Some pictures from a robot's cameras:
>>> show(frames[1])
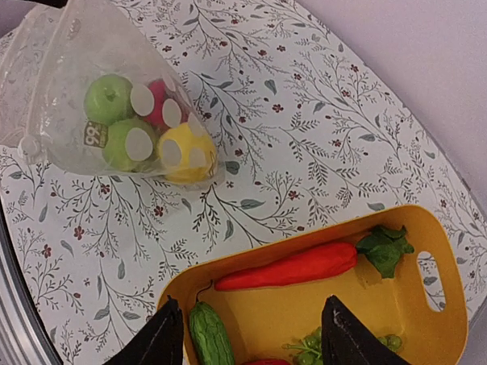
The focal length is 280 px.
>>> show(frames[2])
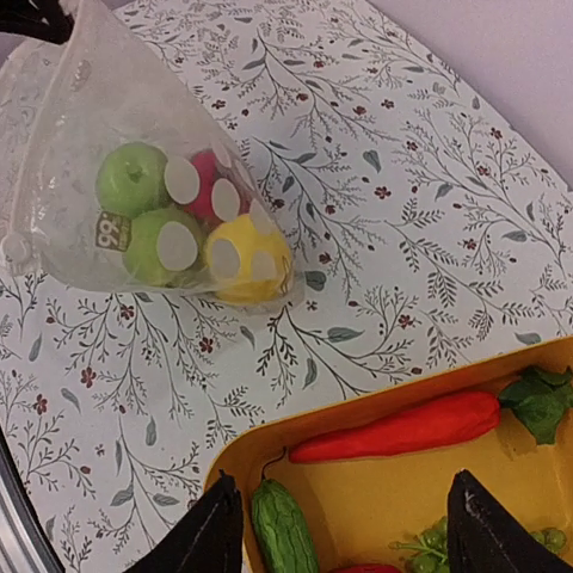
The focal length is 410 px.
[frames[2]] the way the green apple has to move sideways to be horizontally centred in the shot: right.
